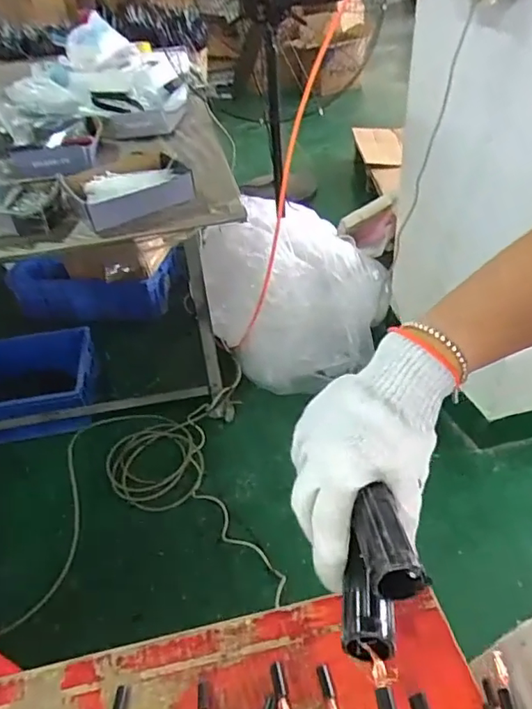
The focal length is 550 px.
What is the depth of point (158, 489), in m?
1.581
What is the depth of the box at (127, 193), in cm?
121.6
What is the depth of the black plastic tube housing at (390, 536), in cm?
31.1
